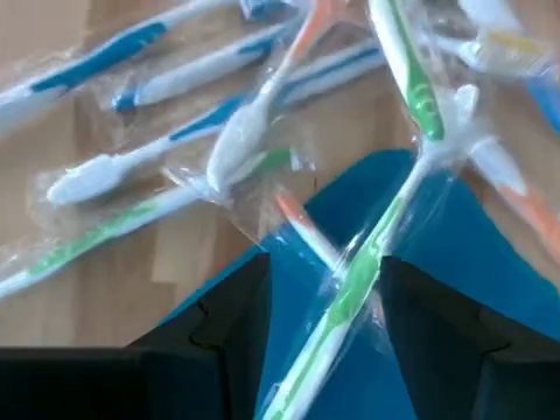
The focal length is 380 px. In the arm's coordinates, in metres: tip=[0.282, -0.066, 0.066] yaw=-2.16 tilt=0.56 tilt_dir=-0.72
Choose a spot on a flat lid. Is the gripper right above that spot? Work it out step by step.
Flat lid: pixel (476, 254)
Where the gripper would land: (305, 283)
Offset right in the picture ≈ 0.078 m
Offset up in the picture ≈ 0.013 m
Picture right, in the arm's axes = (cos(yaw), sin(yaw)) = (cos(-2.16), sin(-2.16)) = (-0.556, -0.831)
Picture up, in the arm's axes = (-sin(yaw), cos(yaw)) = (0.831, -0.556)
Move = offset right × picture right + offset up × picture up = 0.078 × (-0.556, -0.831) + 0.013 × (0.831, -0.556) = (-0.033, -0.072) m
Goal = tip + move = (0.282, -0.066) + (-0.033, -0.072) = (0.249, -0.138) m
Distance to move = √((-0.033)² + (-0.072)²) = 0.079 m
Lined up (within 0.02 m)? 0.079 ≥ 0.02, so no
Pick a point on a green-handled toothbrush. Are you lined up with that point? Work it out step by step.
Green-handled toothbrush: pixel (365, 263)
Where the gripper would land: (305, 283)
Offset right in the picture ≈ 0.022 m
Offset up in the picture ≈ 0.007 m
Picture right, in the arm's axes = (cos(yaw), sin(yaw)) = (cos(-2.16), sin(-2.16)) = (-0.556, -0.831)
Picture up, in the arm's axes = (-sin(yaw), cos(yaw)) = (0.831, -0.556)
Move = offset right × picture right + offset up × picture up = 0.022 × (-0.556, -0.831) + 0.007 × (0.831, -0.556) = (-0.006, -0.022) m
Goal = tip + move = (0.282, -0.066) + (-0.006, -0.022) = (0.276, -0.088) m
Distance to move = √((-0.006)² + (-0.022)²) = 0.023 m
Lined up (within 0.02 m)? 0.023 ≥ 0.02, so no
